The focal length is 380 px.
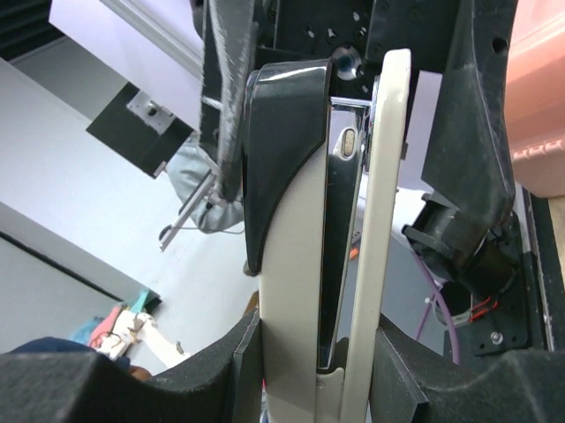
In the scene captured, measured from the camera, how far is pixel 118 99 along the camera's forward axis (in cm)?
124.7

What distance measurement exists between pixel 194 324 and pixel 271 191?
2.574 m

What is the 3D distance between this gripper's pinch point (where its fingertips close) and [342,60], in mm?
119

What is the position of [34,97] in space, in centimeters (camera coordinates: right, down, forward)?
(-148.8, -69.1, 247.2)

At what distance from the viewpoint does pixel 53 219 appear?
226.8 cm

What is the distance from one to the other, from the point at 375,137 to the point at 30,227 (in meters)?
2.568

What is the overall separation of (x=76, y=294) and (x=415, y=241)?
242.6 centimetres

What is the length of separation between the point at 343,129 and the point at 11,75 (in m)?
2.960

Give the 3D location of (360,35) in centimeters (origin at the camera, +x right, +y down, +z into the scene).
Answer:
(3.8, -8.5, 18.2)

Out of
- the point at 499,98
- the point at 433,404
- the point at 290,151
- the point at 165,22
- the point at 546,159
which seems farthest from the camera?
the point at 165,22

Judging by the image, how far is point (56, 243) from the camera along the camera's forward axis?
2300mm

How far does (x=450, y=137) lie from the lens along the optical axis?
0.154m

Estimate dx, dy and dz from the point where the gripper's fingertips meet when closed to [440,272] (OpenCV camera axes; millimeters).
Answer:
(179, 37, 304)

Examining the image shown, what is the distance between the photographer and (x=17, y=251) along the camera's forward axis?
2.294 m

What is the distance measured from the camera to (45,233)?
225.2cm

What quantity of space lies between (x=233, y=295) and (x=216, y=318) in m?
0.198

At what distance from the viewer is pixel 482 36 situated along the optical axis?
0.487ft

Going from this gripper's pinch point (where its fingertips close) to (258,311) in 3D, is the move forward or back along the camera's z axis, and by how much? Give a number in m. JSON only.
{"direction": "back", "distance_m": 0.020}

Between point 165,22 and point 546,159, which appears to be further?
point 165,22

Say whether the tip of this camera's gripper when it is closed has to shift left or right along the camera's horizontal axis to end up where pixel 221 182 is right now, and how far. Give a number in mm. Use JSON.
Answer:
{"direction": "left", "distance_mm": 32}

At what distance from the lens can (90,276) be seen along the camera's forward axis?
2.448m

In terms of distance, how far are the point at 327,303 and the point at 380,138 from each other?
5.4 cm

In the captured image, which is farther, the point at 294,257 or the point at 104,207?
the point at 104,207

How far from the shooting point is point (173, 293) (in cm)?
252.5

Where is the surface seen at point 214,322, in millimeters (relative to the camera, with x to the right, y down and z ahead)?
(-446, 739, 2580)

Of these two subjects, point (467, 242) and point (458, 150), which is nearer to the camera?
point (458, 150)

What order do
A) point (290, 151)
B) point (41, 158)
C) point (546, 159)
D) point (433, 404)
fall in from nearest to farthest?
point (433, 404) → point (290, 151) → point (546, 159) → point (41, 158)
